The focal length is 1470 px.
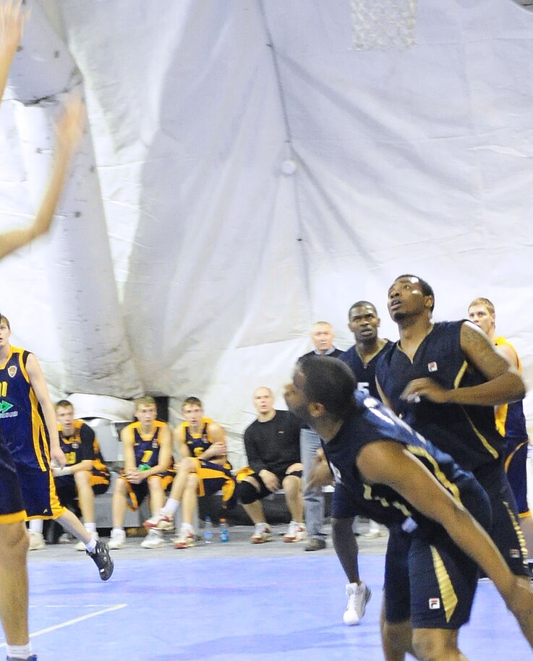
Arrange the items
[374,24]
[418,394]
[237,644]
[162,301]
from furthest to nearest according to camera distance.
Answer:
[162,301] → [374,24] → [237,644] → [418,394]

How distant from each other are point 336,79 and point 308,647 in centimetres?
743

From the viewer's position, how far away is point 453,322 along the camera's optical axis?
561 cm

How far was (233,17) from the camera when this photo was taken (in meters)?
13.6

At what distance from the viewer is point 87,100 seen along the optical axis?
547 inches

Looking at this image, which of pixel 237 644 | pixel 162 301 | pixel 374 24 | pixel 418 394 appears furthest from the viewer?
pixel 162 301

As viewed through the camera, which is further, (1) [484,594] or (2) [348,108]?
(2) [348,108]

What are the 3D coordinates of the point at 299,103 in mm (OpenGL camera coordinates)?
(319, 2170, -14037)

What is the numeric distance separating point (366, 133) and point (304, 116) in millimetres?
650

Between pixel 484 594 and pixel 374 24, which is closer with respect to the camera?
pixel 484 594

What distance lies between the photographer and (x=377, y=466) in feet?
14.8

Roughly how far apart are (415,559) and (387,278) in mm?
9373

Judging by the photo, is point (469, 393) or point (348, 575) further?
point (348, 575)

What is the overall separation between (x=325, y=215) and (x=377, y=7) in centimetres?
254

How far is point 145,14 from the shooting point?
13.5 m

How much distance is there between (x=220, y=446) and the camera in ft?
43.8

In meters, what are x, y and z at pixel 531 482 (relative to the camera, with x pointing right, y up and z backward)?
(2.28, -1.31, -12.78)

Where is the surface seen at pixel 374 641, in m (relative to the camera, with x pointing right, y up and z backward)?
(0.54, -1.56, -7.52)

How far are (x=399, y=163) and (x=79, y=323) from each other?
11.1 feet

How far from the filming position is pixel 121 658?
24.4 ft

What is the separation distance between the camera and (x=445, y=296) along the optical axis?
13.8m

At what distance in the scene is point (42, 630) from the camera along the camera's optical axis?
8.47 meters

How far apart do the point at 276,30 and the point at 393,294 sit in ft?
27.9
